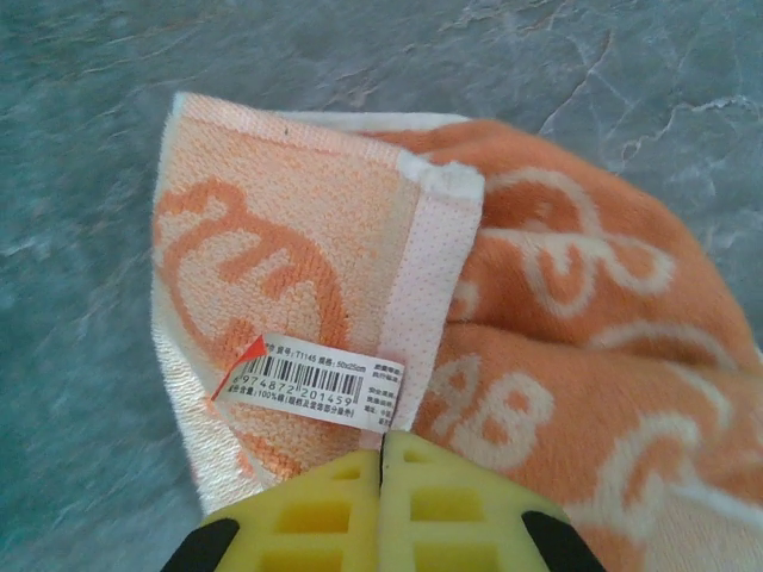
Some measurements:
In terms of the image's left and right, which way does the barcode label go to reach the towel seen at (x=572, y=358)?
Right.

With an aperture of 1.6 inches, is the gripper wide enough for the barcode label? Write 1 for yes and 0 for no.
1

